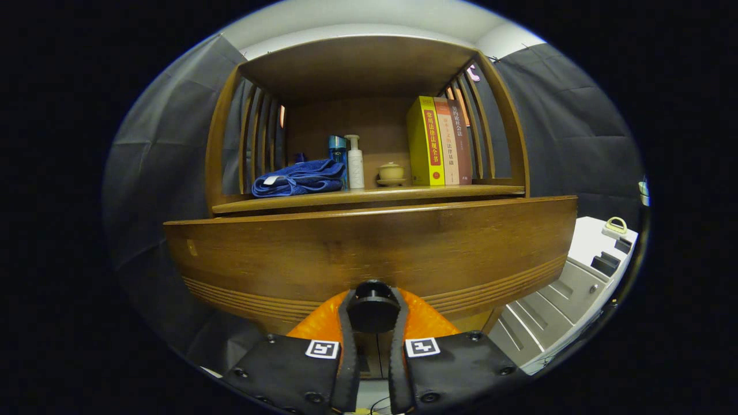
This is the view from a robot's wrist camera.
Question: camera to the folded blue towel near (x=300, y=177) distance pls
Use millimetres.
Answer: 332 mm

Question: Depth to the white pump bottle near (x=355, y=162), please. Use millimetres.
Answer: 536 mm

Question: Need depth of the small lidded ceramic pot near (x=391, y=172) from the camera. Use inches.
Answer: 20.4 in

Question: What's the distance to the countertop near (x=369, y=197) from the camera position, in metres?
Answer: 0.248 m

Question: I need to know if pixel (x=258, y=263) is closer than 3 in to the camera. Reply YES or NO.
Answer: NO

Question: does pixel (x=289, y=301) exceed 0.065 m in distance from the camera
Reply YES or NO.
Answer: YES

